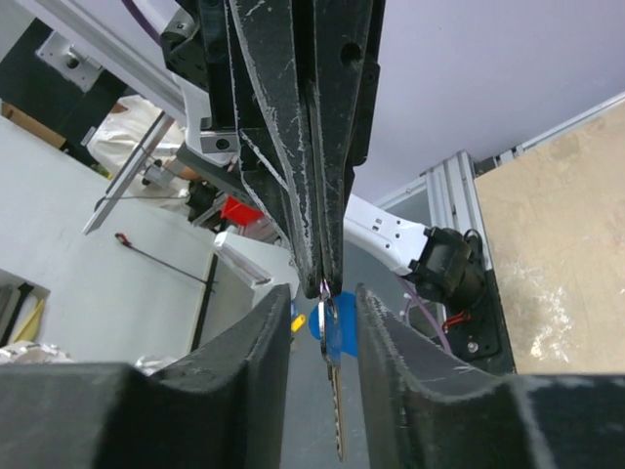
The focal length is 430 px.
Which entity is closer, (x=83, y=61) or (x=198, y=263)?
(x=83, y=61)

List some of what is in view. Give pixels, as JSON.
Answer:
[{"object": "thin wire keyring", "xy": [325, 289]}]

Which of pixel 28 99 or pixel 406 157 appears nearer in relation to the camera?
pixel 406 157

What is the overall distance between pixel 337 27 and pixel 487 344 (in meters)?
0.528

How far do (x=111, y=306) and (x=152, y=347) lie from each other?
347 mm

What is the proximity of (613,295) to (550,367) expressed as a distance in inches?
4.52

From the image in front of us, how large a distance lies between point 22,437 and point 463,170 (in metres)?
0.810

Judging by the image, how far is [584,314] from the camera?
504 mm

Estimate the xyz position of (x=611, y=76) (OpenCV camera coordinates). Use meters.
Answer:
(0.473, -0.249, 0.650)

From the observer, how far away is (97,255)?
2.601 metres

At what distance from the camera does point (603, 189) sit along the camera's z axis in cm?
56.7

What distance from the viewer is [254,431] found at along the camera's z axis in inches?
2.92

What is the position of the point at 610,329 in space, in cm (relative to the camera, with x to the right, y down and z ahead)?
(34.6, 11.0, 47.4)

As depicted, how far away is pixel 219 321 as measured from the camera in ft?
9.207

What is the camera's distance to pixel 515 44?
0.634 metres

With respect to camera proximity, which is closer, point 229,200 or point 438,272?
point 438,272

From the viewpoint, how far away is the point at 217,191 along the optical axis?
68.01 inches

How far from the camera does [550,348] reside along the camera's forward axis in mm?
511
